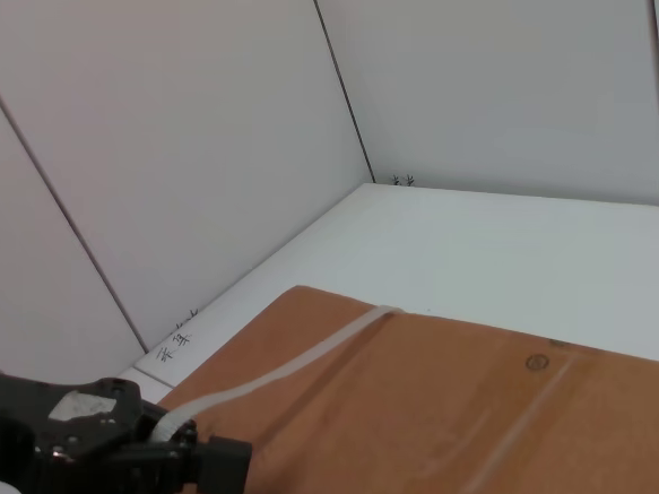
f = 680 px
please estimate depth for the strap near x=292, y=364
The camera sees the strap near x=292, y=364 at a depth of 66.8 centimetres.
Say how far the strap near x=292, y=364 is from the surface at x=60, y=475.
Measured point to point, the strap near x=292, y=364 and the surface at x=60, y=475 are 30.6 centimetres apart.
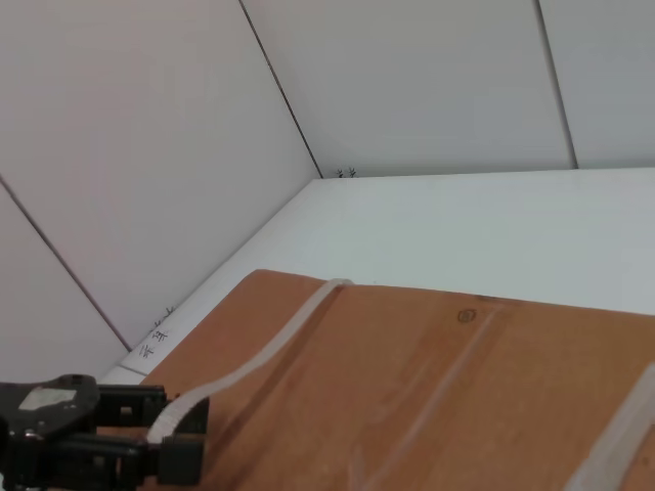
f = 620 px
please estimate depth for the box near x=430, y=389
The camera sees the box near x=430, y=389 at a depth of 51.5 centimetres.
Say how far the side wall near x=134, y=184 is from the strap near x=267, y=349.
Measured point to point, the side wall near x=134, y=184 and the strap near x=267, y=349 are 33.6 centimetres apart.
